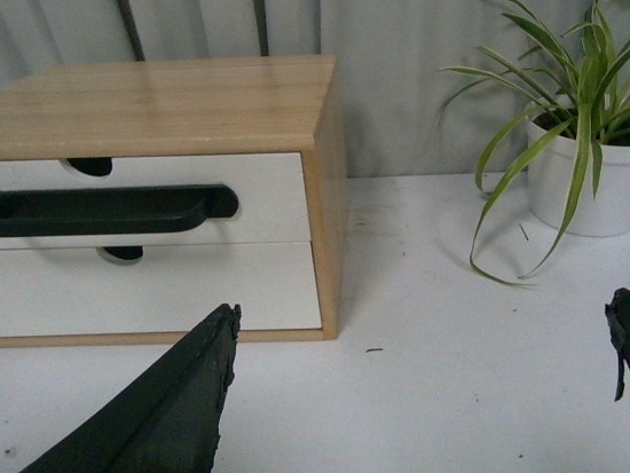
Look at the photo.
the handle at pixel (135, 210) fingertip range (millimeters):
293
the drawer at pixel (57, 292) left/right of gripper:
left
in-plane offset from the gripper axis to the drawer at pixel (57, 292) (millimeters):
286 to the left, 202 down
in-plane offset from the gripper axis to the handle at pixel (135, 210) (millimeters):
178 to the left, 101 down
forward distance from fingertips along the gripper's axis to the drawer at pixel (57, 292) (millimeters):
234
